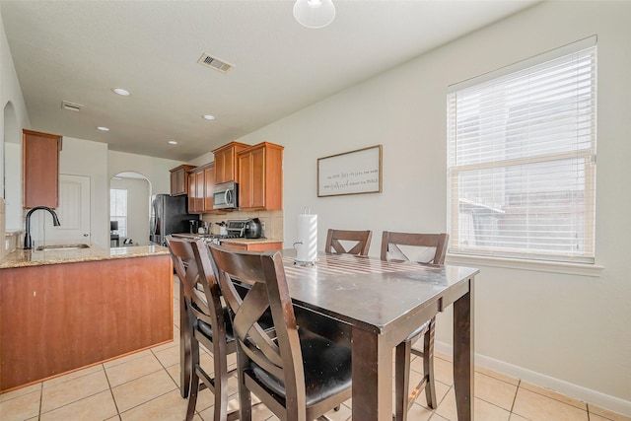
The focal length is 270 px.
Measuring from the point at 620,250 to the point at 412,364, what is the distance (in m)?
1.50

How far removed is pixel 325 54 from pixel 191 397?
2642 millimetres

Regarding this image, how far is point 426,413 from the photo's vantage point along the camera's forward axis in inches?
62.0

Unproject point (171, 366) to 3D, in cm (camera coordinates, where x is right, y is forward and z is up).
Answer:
(-109, 204, -117)

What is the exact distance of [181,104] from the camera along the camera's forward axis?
3.36 m

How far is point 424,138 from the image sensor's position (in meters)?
2.37

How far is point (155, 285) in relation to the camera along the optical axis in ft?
7.66

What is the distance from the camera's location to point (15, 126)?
281 cm

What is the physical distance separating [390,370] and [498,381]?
1728 millimetres

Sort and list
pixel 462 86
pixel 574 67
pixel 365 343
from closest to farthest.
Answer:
pixel 365 343 → pixel 574 67 → pixel 462 86

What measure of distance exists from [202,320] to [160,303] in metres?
1.18

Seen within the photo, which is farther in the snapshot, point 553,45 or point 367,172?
point 367,172

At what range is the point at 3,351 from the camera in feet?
5.69

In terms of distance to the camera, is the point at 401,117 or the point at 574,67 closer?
the point at 574,67

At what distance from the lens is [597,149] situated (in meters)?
1.62

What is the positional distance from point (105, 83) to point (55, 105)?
1142 millimetres

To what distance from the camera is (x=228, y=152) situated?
4.34 meters

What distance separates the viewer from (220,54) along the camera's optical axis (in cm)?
235

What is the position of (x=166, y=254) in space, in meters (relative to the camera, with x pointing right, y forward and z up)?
(-1.30, 2.35, -0.39)

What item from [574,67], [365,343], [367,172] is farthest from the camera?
[367,172]

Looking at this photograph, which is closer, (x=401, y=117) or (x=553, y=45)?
(x=553, y=45)

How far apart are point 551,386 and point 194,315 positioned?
2296mm

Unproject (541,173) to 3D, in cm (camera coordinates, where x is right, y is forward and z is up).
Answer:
(154, 185, 26)
